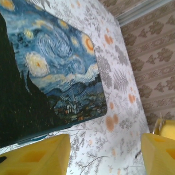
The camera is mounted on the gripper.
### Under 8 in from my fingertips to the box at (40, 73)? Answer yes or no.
yes

